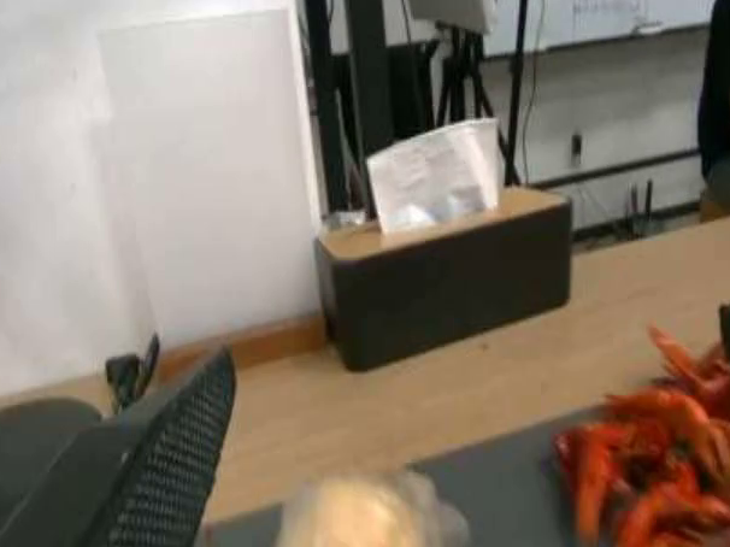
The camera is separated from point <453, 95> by 197 cm.
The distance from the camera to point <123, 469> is 9 cm.
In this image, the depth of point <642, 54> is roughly 269 cm.
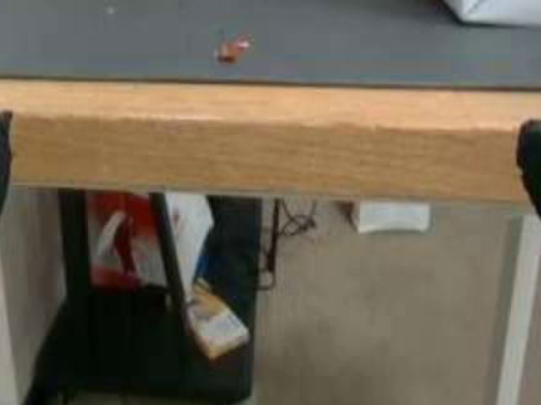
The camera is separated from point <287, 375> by 134 cm.
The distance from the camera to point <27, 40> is 30 cm.
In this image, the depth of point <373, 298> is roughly 155 cm.
